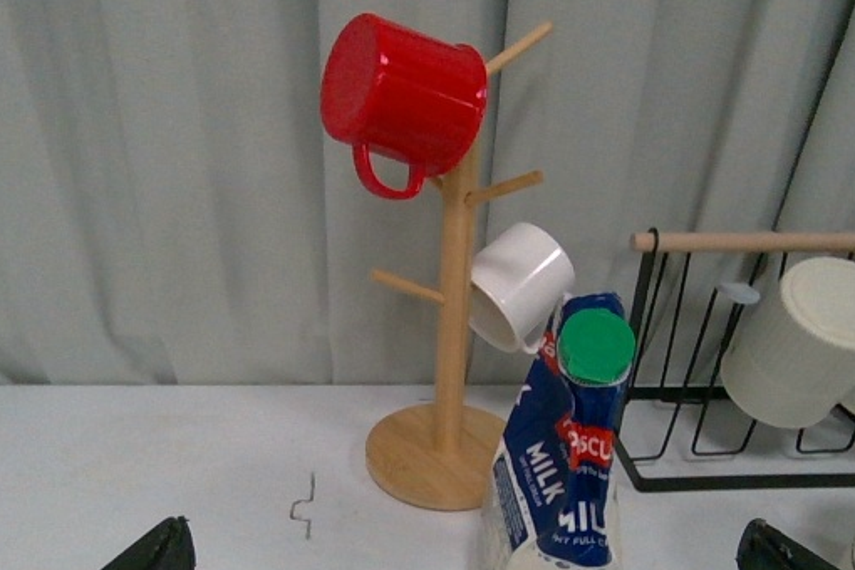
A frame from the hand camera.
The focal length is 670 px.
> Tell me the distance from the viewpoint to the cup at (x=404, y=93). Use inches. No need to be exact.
13 inches
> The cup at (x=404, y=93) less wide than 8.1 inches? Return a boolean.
True
